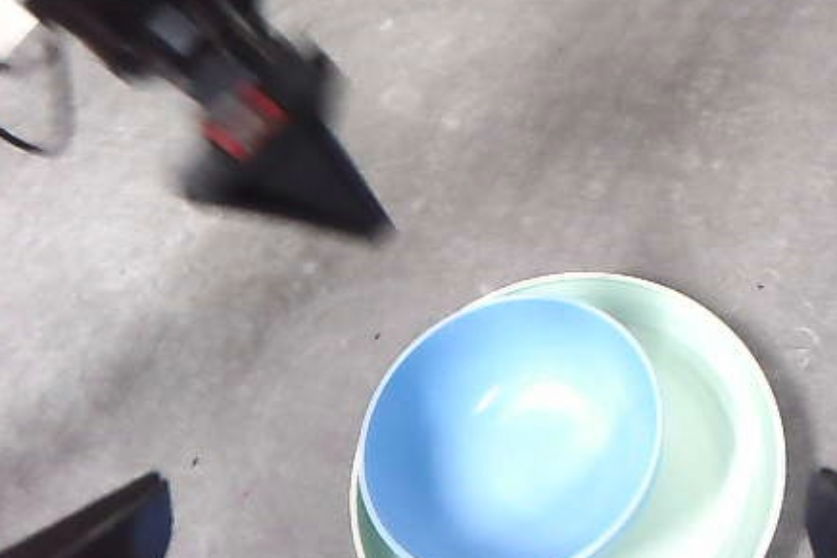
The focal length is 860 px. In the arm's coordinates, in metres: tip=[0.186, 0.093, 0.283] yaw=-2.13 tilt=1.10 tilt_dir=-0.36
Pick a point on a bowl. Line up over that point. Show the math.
Bowl: pixel (509, 436)
Going straight down, the gripper lands: below the picture
Error right in the picture ≈ -0.081 m
Error up in the picture ≈ 0.162 m
Picture right, in the arm's axes = (cos(yaw), sin(yaw)) = (cos(-2.13), sin(-2.13)) = (-0.531, -0.848)
Picture up, in the arm's axes = (-sin(yaw), cos(yaw)) = (0.848, -0.531)
Move = error right · picture right + error up · picture up = -0.081 · (-0.531, -0.848) + 0.162 · (0.848, -0.531) = (0.180, -0.017) m
Goal = tip + move = (0.186, 0.093) + (0.180, -0.017) = (0.366, 0.076) m
Length of the move = √(0.180² + (-0.017)²) = 0.181 m
Lined up before moving (within 0.02 m)? 0.181 ≥ 0.02, so no
